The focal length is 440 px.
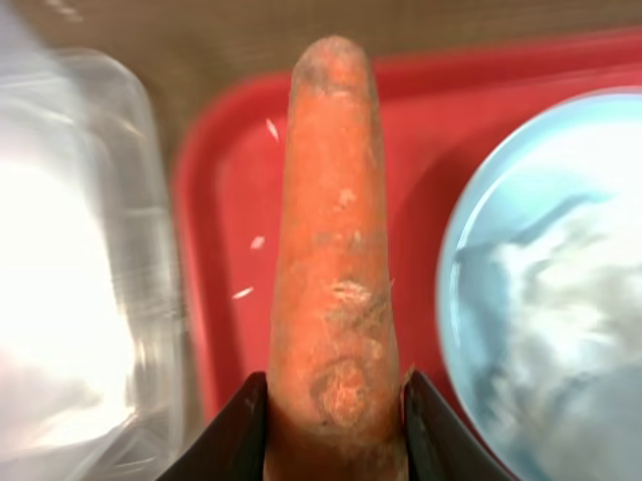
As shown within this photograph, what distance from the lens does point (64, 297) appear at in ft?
0.62

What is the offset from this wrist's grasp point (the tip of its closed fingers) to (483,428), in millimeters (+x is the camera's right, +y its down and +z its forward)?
(63, 42, 77)

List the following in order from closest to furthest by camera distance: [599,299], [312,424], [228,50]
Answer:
[312,424] < [599,299] < [228,50]

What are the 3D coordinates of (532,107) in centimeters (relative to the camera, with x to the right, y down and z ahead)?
(10.4, -6.5, 20.8)

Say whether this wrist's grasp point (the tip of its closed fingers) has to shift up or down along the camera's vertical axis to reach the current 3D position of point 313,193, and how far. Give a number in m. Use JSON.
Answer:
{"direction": "up", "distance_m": 0.042}

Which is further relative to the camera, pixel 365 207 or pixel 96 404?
pixel 96 404

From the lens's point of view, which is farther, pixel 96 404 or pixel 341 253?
pixel 96 404

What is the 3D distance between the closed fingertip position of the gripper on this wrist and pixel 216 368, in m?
0.10

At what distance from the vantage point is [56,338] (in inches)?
7.41

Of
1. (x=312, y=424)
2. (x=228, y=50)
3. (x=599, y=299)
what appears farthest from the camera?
(x=228, y=50)

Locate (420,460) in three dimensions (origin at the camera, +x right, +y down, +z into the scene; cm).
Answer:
(1.7, 3.7, 7.2)

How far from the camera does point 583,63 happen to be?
20.5 cm

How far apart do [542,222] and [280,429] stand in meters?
0.17

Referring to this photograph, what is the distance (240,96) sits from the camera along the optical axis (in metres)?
0.19

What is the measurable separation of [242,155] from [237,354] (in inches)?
3.54

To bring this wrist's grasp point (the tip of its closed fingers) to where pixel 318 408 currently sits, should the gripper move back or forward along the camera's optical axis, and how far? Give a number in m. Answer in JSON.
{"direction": "back", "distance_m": 0.026}

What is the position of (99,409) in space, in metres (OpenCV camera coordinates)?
(-0.093, 0.071, 0.185)

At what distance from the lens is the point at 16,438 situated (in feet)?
0.60

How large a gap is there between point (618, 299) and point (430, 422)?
15.2 centimetres

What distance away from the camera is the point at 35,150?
195mm

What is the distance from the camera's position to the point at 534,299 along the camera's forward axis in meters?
0.18

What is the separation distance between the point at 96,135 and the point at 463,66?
167 mm

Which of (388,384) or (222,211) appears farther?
(222,211)

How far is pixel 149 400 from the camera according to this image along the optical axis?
188 mm

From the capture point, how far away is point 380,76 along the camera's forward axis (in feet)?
0.64

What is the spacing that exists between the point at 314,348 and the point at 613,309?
164 millimetres

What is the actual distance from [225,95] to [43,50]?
0.09m
